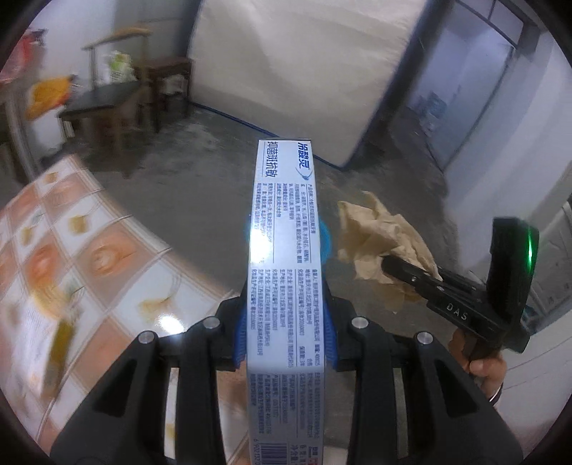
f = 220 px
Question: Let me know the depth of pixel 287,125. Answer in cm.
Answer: Maybe 125.7cm.

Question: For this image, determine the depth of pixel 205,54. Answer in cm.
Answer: Maybe 111.0cm.

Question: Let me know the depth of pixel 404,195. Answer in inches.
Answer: That's 53.8in.

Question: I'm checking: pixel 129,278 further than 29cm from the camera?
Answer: nope

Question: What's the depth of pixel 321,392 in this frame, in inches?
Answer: 2.7in or so.

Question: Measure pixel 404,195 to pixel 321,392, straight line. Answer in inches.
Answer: About 61.1in.

